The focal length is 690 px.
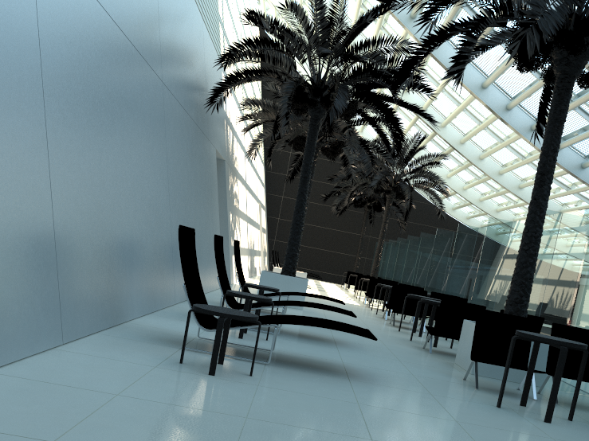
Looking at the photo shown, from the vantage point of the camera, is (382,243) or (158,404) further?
(382,243)

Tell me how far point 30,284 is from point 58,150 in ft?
4.42

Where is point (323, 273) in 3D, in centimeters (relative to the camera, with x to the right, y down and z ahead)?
(167, 300, 3966)

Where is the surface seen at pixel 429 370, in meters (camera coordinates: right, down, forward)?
(1.66, 1.84, 8.35)

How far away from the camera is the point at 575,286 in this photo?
10.4m

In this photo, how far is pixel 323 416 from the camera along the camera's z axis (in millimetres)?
4732

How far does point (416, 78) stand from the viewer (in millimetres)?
15755

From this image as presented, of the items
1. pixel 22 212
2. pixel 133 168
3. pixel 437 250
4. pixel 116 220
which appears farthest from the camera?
pixel 437 250

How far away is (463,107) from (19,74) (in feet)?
66.1

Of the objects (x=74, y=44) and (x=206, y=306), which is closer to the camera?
(x=206, y=306)

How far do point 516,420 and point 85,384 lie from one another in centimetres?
372

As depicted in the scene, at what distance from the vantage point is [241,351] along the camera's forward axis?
280 inches

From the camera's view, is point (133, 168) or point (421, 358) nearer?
point (133, 168)

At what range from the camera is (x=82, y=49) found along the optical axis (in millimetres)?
6970

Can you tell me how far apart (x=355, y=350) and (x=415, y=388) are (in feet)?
7.70

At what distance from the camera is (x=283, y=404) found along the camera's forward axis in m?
4.90

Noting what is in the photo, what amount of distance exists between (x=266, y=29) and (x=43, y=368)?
34.2 ft

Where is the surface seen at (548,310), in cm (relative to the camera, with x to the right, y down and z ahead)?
(420, 146, 1119)

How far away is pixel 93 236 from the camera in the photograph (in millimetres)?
6807

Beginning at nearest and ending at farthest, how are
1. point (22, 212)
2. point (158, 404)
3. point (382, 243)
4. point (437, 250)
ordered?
point (158, 404) < point (22, 212) < point (437, 250) < point (382, 243)

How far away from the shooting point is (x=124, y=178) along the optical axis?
8.18 m

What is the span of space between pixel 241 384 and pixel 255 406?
69 cm

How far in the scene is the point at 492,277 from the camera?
1443 cm
